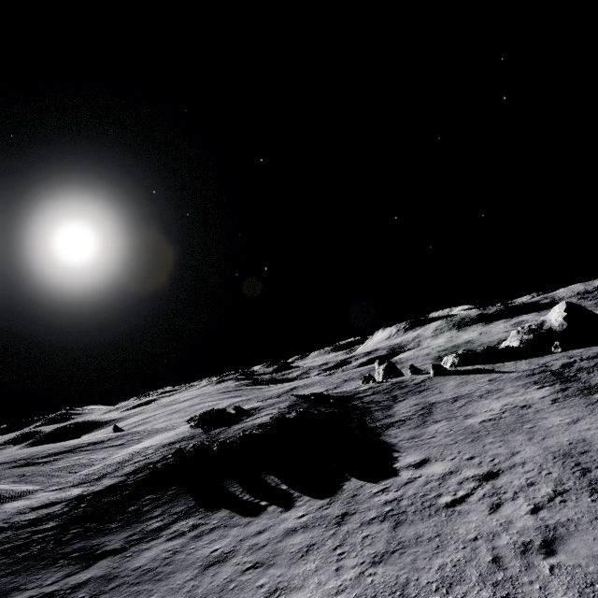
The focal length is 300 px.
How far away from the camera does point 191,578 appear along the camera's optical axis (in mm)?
9641

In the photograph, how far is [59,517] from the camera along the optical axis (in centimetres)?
1619

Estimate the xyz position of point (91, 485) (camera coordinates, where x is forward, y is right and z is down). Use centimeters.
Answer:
(2019, -1404, 1259)

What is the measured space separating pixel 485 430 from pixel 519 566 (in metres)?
9.93

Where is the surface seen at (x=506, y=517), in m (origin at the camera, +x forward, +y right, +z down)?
(8.97, 6.24, 6.54)

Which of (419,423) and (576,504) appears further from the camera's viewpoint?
(419,423)

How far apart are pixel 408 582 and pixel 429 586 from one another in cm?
50

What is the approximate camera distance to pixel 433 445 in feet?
51.4

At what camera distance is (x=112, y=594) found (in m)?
9.73

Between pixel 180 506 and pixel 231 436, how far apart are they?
732cm

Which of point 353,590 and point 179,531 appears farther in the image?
point 179,531

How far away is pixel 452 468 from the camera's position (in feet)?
41.8

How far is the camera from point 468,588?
22.7 feet

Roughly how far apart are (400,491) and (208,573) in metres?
7.45

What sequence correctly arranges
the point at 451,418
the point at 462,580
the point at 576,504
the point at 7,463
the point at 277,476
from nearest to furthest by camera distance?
the point at 462,580
the point at 576,504
the point at 277,476
the point at 451,418
the point at 7,463

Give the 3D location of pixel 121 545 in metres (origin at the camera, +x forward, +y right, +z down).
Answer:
(12.67, -7.54, 10.43)

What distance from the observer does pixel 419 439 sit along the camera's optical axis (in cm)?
1681

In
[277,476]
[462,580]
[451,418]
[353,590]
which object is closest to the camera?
[462,580]

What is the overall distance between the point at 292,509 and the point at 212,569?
3.76 metres

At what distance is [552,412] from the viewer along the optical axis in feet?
52.8

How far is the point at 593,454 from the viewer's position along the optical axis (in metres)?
11.2

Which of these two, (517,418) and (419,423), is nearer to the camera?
(517,418)

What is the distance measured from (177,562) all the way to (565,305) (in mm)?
51408
